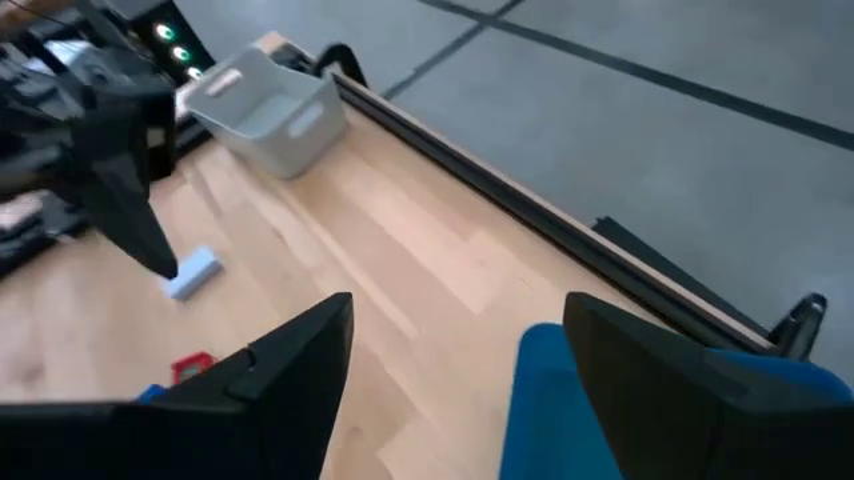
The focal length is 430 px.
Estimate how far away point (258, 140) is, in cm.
49.6
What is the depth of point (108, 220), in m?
0.199
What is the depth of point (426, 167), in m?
0.514
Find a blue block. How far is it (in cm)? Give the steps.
Position in the image: (200, 266)
Edges: (168, 293), (214, 254)
Size in the image = sqrt((214 - 168)**2 + (293 - 254)**2) = 60 px
True size ~ 6.4 cm
Distance = focal length * true size / size in the image = 430 * 6.4 / 60 = 45.9 cm
